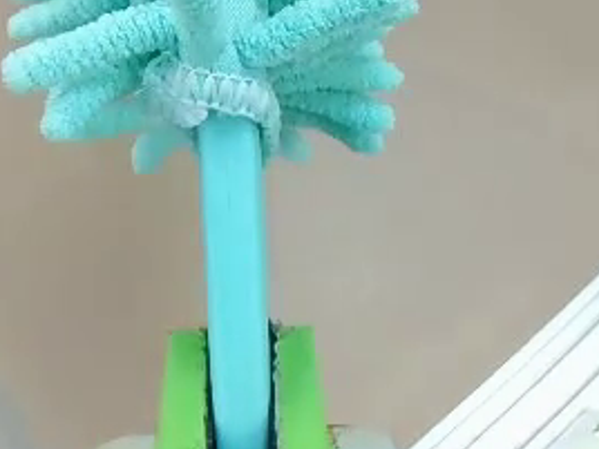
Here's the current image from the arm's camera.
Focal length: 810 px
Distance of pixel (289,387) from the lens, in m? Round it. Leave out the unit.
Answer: 0.13
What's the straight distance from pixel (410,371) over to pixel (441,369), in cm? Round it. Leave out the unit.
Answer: 2
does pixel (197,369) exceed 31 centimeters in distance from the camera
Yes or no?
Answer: no
